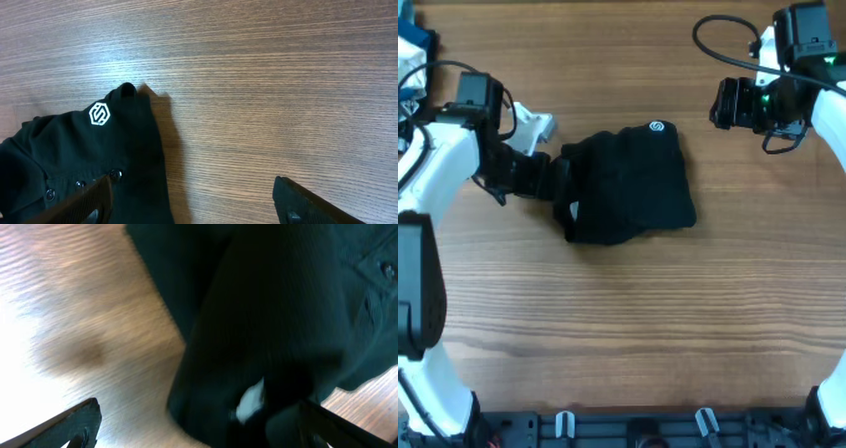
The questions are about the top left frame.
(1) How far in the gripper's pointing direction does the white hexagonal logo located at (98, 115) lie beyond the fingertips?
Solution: The white hexagonal logo located at (98, 115) is 11.7 cm ahead.
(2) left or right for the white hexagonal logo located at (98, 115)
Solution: Left!
